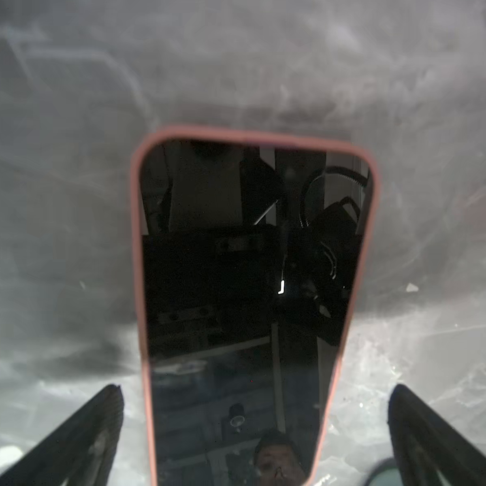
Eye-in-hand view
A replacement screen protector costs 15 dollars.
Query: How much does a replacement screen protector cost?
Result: It costs 15 dollars.
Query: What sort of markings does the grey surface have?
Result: Cloudy patches with pale streaks.
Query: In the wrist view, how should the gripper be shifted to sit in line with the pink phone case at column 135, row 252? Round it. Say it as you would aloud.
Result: four centimetres to the left and five centimetres up
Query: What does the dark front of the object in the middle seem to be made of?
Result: It seems to be made of smooth, shiny glass.
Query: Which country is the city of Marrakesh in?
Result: Morocco.
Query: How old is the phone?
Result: Can't tell from the photo.
